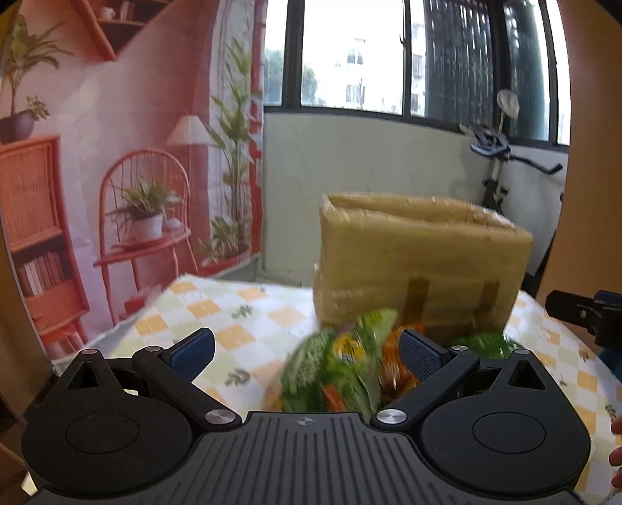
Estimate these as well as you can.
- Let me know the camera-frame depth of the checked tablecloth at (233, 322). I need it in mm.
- approximately 502 millimetres
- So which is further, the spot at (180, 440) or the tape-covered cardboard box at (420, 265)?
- the tape-covered cardboard box at (420, 265)
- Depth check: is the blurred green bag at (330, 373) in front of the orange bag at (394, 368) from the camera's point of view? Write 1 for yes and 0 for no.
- 1
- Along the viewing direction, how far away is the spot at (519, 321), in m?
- approximately 0.504 metres
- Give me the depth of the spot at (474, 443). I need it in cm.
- approximately 4.4 centimetres
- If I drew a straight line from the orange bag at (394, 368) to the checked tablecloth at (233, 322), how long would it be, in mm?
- approximately 310 millimetres
